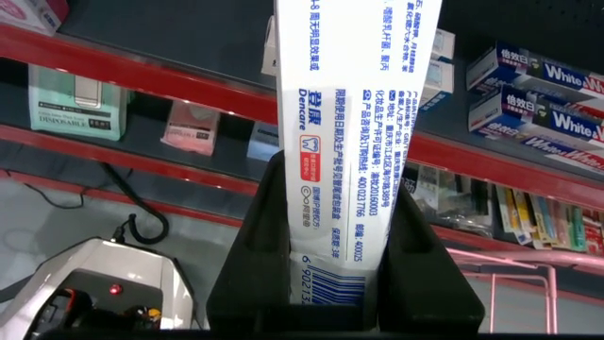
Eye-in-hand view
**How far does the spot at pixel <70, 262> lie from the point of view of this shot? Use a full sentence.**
The distance from the camera to the spot at pixel <70, 262> is 90.5 centimeters.

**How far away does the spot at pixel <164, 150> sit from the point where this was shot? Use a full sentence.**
The estimated depth of the spot at pixel <164, 150> from the camera is 73.2 centimeters.

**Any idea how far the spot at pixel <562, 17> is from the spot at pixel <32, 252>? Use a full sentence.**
A straight line from the spot at pixel <562, 17> to the spot at pixel <32, 252> would be 155.4 centimeters long.

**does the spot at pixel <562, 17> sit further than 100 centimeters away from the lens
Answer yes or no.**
no

